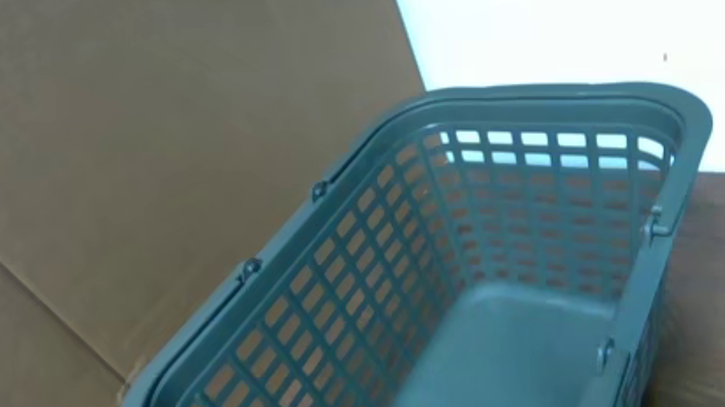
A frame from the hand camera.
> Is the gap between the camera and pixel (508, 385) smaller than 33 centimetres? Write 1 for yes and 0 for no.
0
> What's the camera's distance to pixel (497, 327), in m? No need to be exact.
I'd say 0.65 metres.
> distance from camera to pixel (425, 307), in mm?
Somewhere near 643 millimetres.
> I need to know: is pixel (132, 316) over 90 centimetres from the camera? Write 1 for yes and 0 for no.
0
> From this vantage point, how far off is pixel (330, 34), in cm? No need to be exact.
Depth: 72 centimetres.
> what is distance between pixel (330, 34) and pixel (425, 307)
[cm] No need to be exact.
I'd say 35 centimetres.
